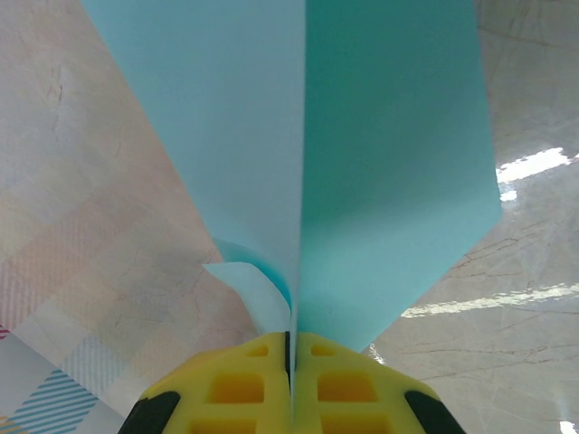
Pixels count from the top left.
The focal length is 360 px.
### Compute the depth of the creased turquoise paper plane at [389, 163] in camera coordinates.
(1) 2.9 cm
(2) 8.7 cm
(3) 5.0 cm
(4) 1.6 cm
(2) 8.7 cm

### How far away does the point at [525, 80] sit from the point where this was shot?
(1) 2.0 cm
(2) 1.1 cm
(3) 3.7 cm
(4) 6.9 cm
(4) 6.9 cm

### depth from camera for the point at [399, 346]
(1) 14.0 cm
(2) 9.8 cm
(1) 14.0 cm

### Let me know whether the point at [321, 235] is farther from the camera than 24 cm.
(1) No
(2) Yes
(1) No

